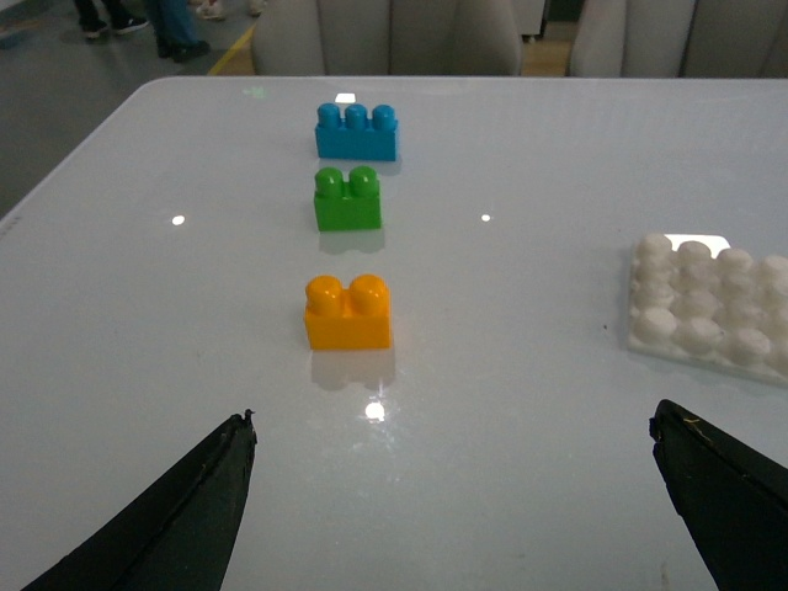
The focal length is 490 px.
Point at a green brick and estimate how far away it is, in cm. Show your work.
Pixel: (346, 203)
Opposite edges: (314, 200), (379, 197)
Size in pixels = √((379 − 314)² + (200 − 197)²) = 65 px
Real size ≈ 6.2 cm
Depth = focal length × real size / size in pixels = 490 × 6.2 / 65 = 46.7 cm
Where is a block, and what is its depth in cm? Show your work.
Pixel: (349, 319)
Opposite edges: (304, 313), (389, 311)
Size in pixels = √((389 − 304)² + (313 − 311)²) = 85 px
Real size ≈ 6.2 cm
Depth = focal length × real size / size in pixels = 490 × 6.2 / 85 = 35.7 cm
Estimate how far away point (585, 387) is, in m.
0.360
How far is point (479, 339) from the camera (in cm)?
39.6
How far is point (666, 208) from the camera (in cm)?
51.6
